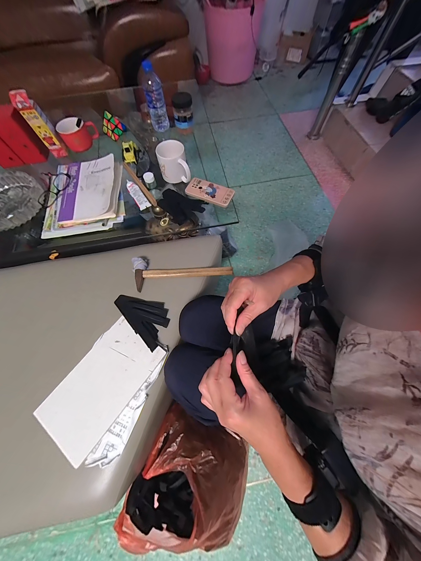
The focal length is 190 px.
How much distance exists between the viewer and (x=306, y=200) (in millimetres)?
1185

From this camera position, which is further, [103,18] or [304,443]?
[103,18]

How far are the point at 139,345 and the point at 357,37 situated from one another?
1784 mm

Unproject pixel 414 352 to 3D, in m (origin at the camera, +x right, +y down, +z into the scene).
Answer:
(0.209, 0.074, 0.196)

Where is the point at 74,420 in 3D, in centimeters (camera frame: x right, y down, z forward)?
(-30.3, 31.2, 42.7)

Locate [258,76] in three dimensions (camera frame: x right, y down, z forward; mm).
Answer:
(486, -2061, 1938)

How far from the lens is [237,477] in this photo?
1.745ft

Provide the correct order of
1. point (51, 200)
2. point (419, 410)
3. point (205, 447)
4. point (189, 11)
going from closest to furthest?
point (419, 410), point (205, 447), point (51, 200), point (189, 11)

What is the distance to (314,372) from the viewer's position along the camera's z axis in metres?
0.354

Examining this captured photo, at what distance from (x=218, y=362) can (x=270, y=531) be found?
30.76 inches

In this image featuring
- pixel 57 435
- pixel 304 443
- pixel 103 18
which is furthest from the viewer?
pixel 103 18

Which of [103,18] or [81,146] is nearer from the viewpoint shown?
[81,146]

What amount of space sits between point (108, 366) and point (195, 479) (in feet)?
1.204

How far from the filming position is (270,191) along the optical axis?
1.248 m

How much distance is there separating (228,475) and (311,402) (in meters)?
0.393

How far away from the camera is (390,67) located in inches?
46.72

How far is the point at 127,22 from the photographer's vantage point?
99.7cm

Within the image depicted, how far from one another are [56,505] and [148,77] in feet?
4.009

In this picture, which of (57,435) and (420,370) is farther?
(57,435)

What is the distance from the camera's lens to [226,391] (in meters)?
0.240

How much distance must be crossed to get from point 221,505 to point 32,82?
2.047 meters

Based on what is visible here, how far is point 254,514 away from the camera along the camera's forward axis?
629 millimetres

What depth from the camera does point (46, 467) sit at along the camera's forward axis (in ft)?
1.454
